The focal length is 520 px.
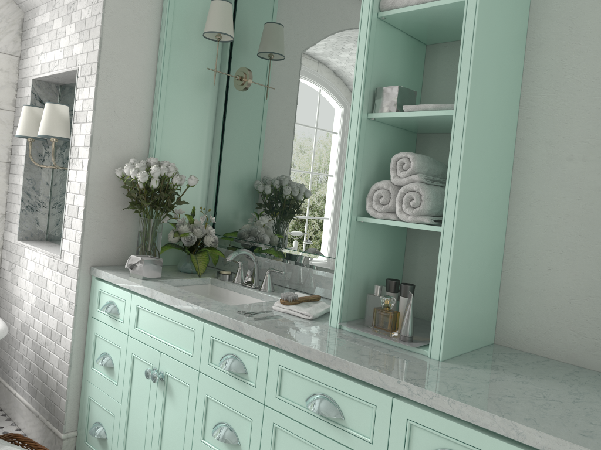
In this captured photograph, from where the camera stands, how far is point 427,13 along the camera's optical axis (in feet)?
6.50

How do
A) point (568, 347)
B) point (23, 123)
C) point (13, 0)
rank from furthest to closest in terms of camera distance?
point (13, 0) > point (23, 123) > point (568, 347)

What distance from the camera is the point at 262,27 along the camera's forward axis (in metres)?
3.14

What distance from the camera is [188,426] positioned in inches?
87.8

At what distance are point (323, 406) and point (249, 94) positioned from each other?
2024mm

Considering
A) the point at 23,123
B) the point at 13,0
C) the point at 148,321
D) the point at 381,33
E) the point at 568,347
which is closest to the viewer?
the point at 568,347

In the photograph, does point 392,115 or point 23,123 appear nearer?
point 392,115

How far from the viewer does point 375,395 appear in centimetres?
160

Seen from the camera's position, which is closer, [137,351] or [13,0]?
[137,351]

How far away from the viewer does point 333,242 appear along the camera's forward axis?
267 centimetres

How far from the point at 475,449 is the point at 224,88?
8.44 ft

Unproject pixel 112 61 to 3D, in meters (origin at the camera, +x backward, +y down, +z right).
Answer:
(-2.90, -0.79, -1.05)

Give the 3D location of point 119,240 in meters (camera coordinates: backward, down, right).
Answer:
(-3.02, 0.22, -1.05)

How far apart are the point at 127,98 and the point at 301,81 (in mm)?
1010

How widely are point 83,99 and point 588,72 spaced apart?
251cm

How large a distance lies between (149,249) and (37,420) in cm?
133

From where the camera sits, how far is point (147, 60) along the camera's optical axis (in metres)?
3.06

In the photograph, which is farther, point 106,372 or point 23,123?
point 23,123

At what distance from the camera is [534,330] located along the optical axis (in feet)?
6.50

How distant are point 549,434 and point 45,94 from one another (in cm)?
352

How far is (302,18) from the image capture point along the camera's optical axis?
115 inches

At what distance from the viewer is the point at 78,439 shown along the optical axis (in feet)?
9.54

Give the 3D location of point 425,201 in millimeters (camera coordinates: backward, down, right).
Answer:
(-1898, -7, 455)
